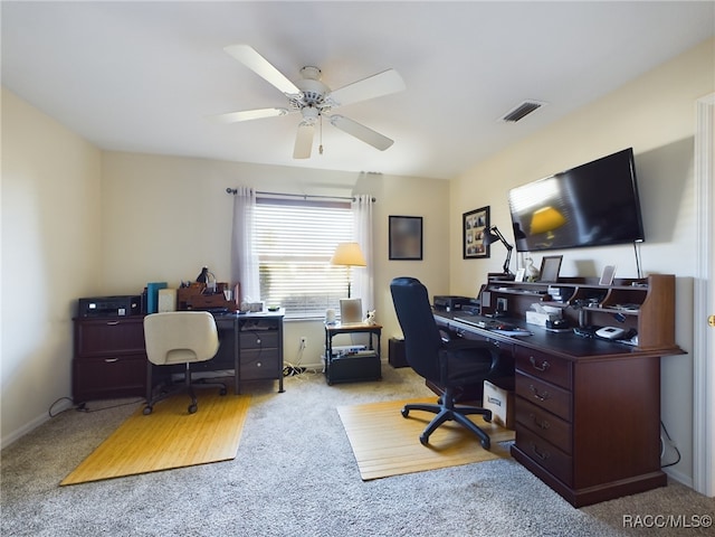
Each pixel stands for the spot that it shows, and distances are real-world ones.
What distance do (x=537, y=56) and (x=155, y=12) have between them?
204 centimetres

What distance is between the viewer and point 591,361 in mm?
1545

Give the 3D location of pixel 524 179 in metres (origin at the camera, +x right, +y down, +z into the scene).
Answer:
(1.58, -0.84, 2.86)

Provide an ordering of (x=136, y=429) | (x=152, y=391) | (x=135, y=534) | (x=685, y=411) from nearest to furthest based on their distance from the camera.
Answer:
(x=135, y=534) < (x=685, y=411) < (x=136, y=429) < (x=152, y=391)

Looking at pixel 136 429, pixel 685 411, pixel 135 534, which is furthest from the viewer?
pixel 136 429

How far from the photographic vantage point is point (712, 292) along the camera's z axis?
159cm

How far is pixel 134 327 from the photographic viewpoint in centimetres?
288

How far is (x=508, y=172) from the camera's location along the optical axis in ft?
10.1

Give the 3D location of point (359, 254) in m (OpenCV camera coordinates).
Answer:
(0.02, -0.16, 3.37)

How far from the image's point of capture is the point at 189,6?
1.42m

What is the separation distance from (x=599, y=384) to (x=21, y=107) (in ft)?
13.6

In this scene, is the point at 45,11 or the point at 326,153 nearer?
the point at 45,11

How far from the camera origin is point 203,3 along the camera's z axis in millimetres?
1409

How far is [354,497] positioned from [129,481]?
131 centimetres

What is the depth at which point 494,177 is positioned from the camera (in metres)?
3.29

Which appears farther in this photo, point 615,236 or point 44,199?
point 44,199

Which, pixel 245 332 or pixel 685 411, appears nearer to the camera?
pixel 685 411

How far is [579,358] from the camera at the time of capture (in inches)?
59.0

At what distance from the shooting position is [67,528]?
1416 mm

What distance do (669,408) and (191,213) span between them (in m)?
4.29

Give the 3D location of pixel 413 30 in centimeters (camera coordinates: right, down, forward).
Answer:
(29, -123, 157)

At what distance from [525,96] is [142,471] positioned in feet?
11.5

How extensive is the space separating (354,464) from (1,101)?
3.36 m
